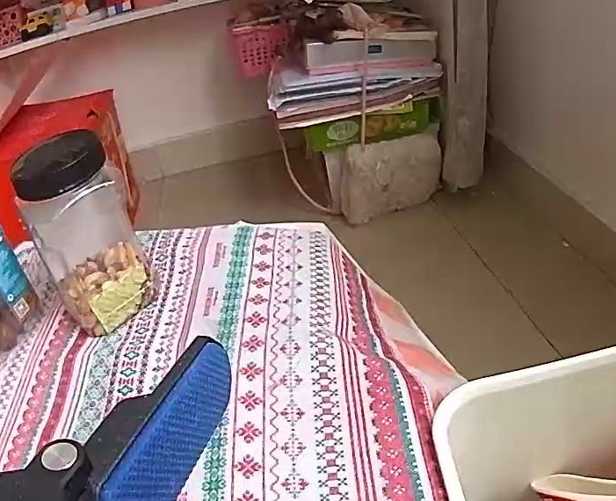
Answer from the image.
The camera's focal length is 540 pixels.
What's the z-distance of the point at (x=492, y=193) from the camera? Roughly is fine. Tell me briefly.
The depth of the point at (x=492, y=193) is 42 inches.
please estimate depth for the point at (x=127, y=110)
Roughly is fine. Answer in a sentence.
The z-distance from the camera to the point at (x=127, y=110) is 52 inches.
Is distance camera to the point at (x=517, y=72) smaller than 70 inches?
Yep
Okay, the point at (x=145, y=199) versus the point at (x=344, y=197): which one's closer to the camera? Answer in a sentence.
Of the two, the point at (x=145, y=199) and the point at (x=344, y=197), the one nearest the camera is the point at (x=344, y=197).
